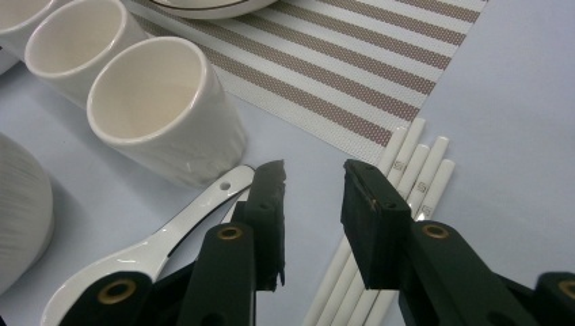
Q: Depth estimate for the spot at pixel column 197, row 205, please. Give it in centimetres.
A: About 16.9 cm.
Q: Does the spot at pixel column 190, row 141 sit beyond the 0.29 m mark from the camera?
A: No.
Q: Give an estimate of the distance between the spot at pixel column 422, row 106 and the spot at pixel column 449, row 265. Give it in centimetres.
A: About 14.7 cm.
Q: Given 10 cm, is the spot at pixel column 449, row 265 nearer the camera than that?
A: Yes.
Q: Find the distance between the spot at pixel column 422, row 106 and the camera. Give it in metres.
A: About 0.184 m.
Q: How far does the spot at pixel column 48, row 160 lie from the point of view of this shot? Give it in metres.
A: About 0.221 m.
